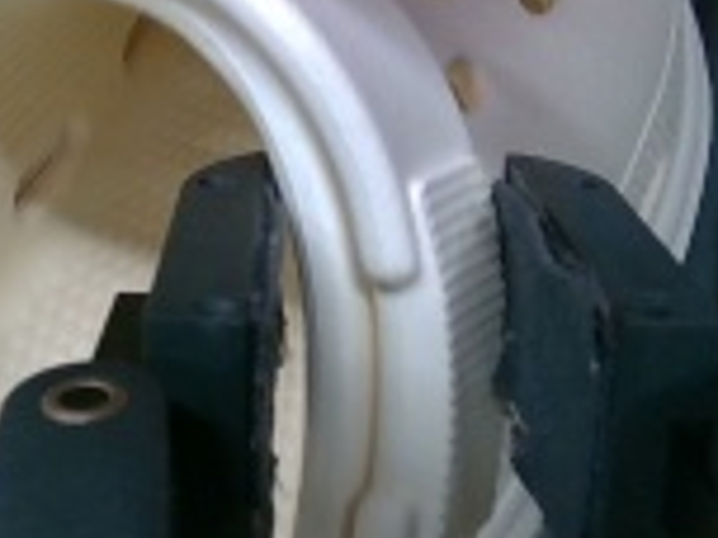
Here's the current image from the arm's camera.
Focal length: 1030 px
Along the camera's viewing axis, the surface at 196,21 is 4 in out.
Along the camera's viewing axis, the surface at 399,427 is 4 in out.
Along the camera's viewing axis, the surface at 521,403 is 4 in out.
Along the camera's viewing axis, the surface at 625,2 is 6 in out.
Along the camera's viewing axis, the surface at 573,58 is 6 in out.
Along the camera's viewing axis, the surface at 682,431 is 3 in out.
